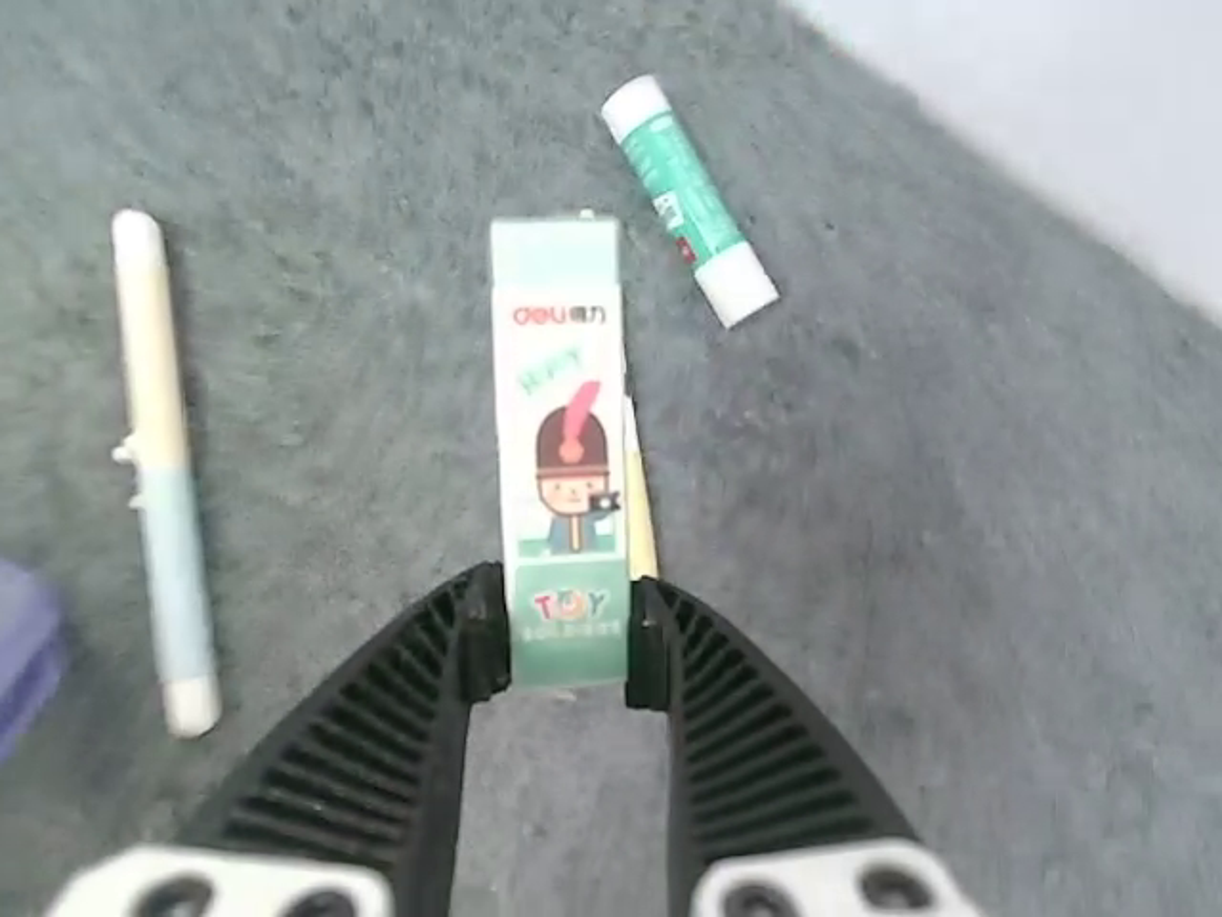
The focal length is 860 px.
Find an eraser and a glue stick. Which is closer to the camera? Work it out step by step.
Eraser: pixel (556, 440), depth: about 12.6 cm
Glue stick: pixel (688, 195), depth: about 28.2 cm
Depths: 12.6 < 28.2
Closer to the camera: eraser
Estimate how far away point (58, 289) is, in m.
0.25
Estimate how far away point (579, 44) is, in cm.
29.2
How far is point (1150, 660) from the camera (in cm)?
30.5
